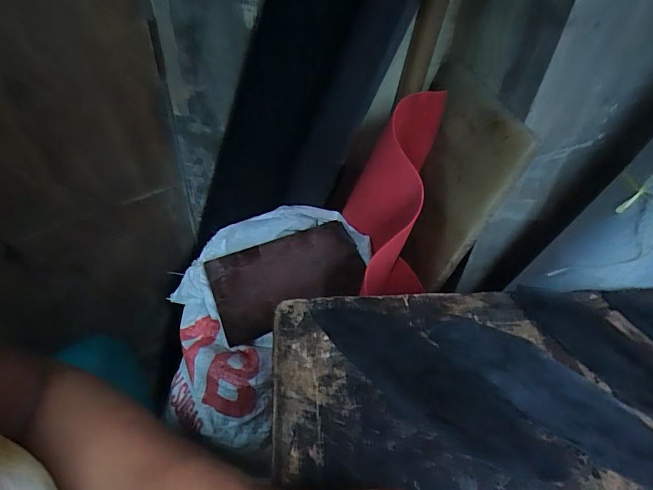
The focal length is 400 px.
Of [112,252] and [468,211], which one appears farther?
[112,252]

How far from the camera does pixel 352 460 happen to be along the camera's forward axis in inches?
11.45

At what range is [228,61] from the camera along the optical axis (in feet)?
2.20

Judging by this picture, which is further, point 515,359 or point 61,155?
point 61,155

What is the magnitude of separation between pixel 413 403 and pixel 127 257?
74.9 centimetres

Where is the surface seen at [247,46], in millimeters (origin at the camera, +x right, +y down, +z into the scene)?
(-124, -311, 630)

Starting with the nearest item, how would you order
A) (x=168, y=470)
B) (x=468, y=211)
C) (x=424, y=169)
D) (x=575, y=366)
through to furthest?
(x=168, y=470)
(x=575, y=366)
(x=468, y=211)
(x=424, y=169)

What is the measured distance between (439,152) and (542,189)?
0.20 metres

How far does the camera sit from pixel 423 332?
0.38m

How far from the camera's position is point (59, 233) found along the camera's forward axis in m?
0.75

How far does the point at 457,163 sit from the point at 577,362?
35.4 cm

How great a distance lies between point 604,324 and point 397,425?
0.807 feet

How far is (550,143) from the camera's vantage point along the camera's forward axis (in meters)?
0.53

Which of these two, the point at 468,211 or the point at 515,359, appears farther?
the point at 468,211

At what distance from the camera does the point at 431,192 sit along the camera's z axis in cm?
71.1

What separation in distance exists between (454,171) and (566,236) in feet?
0.61

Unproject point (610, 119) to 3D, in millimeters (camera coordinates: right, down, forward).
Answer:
(361, -160, 510)

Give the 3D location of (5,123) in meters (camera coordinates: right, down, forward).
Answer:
(-0.490, -0.185, 0.614)

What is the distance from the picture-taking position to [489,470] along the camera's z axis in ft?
0.96

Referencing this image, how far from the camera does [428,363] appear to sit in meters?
0.35

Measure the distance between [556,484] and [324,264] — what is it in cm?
53.2

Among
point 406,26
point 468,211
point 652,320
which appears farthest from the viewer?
point 406,26

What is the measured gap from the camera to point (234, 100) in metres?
0.75
